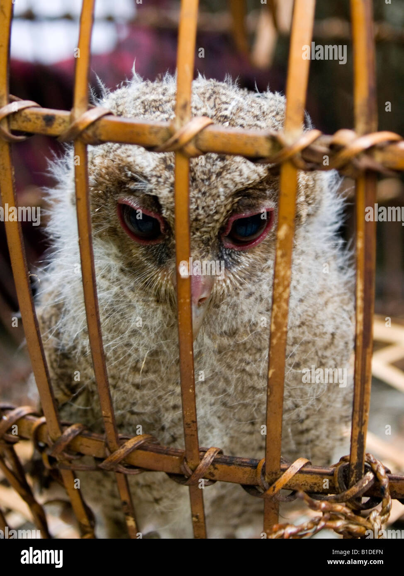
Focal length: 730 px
1. Determine the physical width of the owl at column 217, row 305. Give it in cm. Round it. Return JSON.
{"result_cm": 11}
